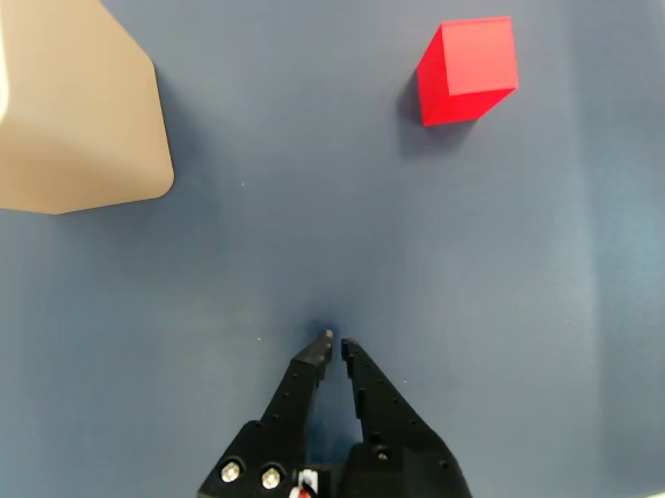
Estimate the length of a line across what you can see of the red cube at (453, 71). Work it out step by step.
Real size ≈ 4.6 cm
Opposite edges: (416, 76), (515, 64)
Size in the image = sqrt((515 - 416)^2 + (76 - 64)^2) = 100 px
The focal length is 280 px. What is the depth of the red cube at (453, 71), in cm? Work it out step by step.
Distance = focal length * real size / size in the image = 280 * 4.6 / 100 = 12.9 cm
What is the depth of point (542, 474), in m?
0.168
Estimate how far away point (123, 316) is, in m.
0.162
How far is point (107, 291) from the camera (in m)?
0.161
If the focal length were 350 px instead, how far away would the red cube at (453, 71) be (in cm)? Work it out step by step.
Distance = focal length * real size / size in the image = 350 * 4.6 / 100 = 16.1 cm
